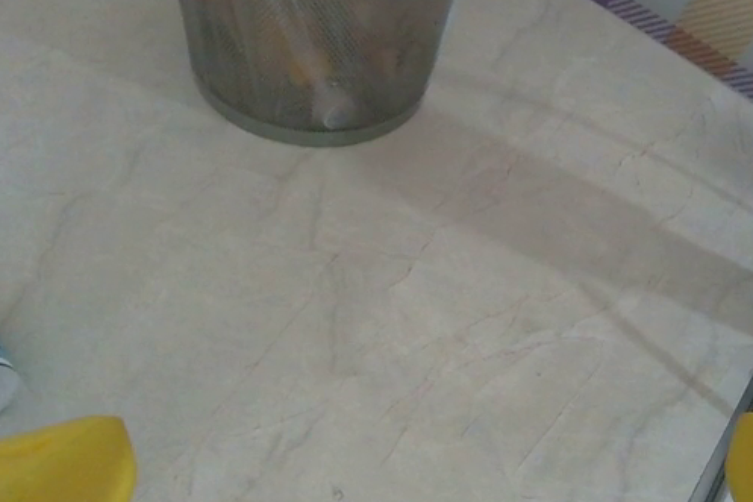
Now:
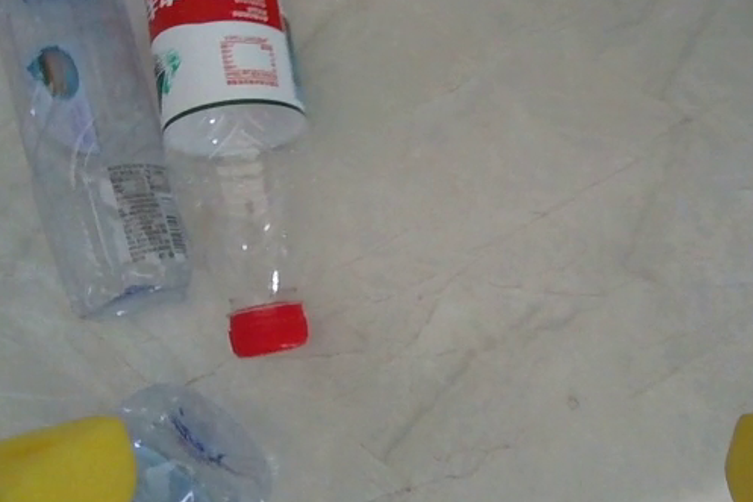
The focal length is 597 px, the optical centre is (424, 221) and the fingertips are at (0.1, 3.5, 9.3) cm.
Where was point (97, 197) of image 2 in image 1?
out of view
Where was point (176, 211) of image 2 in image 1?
out of view
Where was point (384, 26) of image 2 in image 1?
[74, 281]
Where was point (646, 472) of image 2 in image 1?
out of view
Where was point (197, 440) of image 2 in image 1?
out of view
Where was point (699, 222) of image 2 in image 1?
[374, 318]
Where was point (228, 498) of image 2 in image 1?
out of view
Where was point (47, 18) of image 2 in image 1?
out of view
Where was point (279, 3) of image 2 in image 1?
out of view
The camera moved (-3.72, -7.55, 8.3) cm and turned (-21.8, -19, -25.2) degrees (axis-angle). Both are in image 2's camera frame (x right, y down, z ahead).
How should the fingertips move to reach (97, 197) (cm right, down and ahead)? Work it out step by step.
In image 1: out of view, so can't triangulate
Depth ≈ 23.8 cm
Right of the camera ≈ -13.2 cm
Down from the camera ≈ -1.0 cm
From the fingertips = (right, down, depth) - fingertips = (-13.2, -1.0, 23.8) - (0.1, 3.5, 9.3) = (-13.3, -4.5, 14.5) cm
Would the fingertips close on that exact spot? no
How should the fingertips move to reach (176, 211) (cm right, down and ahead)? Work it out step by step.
In image 1: out of view, so can't triangulate
Depth ≈ 25.7 cm
Right of the camera = (x - centre x) · depth / focal length = (176 - 424) · 25.7 / 597 = -10.7 cm
Down from the camera = (y - centre y) · depth / focal length = (211 - 221) · 25.7 / 597 = -0.4 cm
From the fingertips = (right, down, depth) - fingertips = (-10.7, -0.4, 25.7) - (0.1, 3.5, 9.3) = (-10.8, -3.9, 16.4) cm
Would the fingertips close on that exact spot? no
